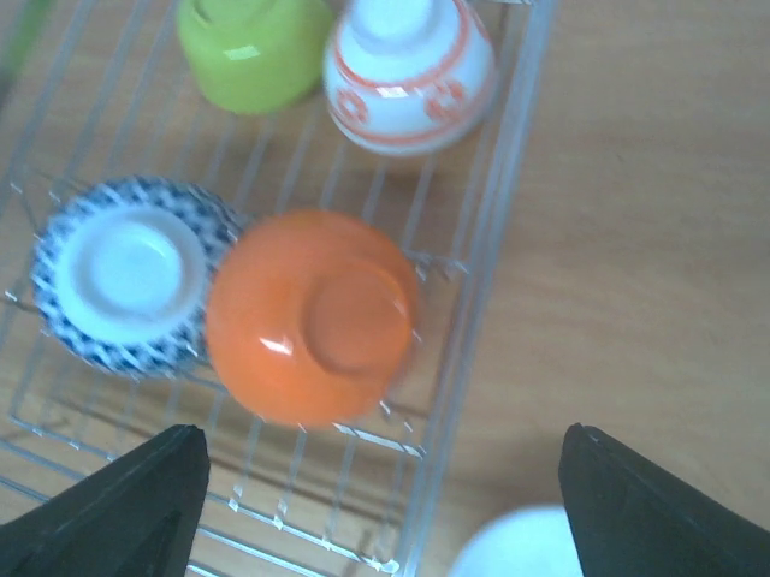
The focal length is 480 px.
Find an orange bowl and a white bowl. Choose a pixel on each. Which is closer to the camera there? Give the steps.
Orange bowl: at (311, 313), depth ≈ 20.3 cm
White bowl: at (410, 71), depth ≈ 26.8 cm
Depths: 20.3 < 26.8
Closer to the camera: orange bowl
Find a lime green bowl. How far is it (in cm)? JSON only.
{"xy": [253, 51], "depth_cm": 30.4}
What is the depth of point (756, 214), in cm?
27.8
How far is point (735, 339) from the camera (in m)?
0.265
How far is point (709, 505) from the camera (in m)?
0.067
